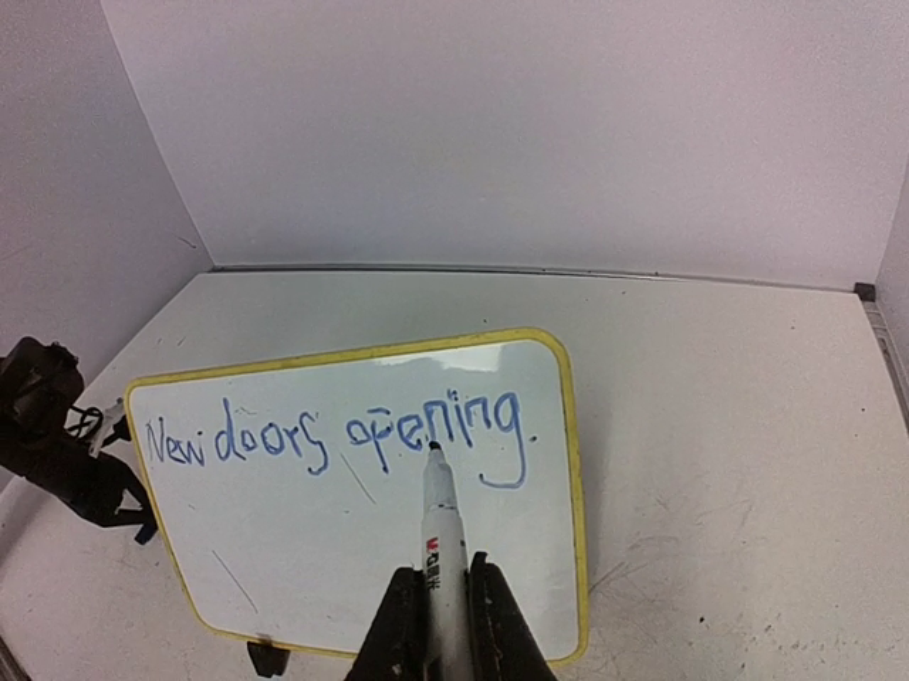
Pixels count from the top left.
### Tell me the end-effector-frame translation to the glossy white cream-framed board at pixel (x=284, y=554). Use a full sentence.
Move the gripper 10.5 cm left, 15.8 cm down and 13.3 cm forward.

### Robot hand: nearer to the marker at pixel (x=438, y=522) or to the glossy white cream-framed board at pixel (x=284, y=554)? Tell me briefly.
The marker is closer.

